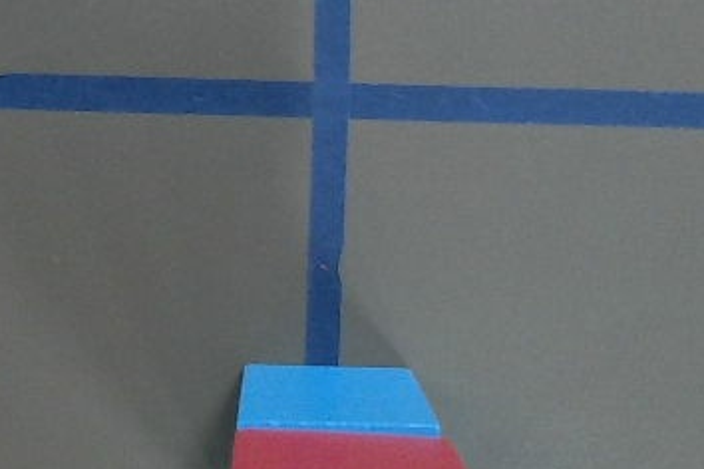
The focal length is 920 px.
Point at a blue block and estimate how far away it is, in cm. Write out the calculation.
Pixel: (380, 400)
Edges: (242, 395), (426, 403)
Size in the image = √((426 − 242)² + (403 − 395)²) = 184 px
Real size ≈ 4.8 cm
Depth = focal length × real size ÷ size in the image = 920 × 4.8 ÷ 184 = 24.0 cm
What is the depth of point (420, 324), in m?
0.269
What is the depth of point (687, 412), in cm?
27.3
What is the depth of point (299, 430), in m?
0.219
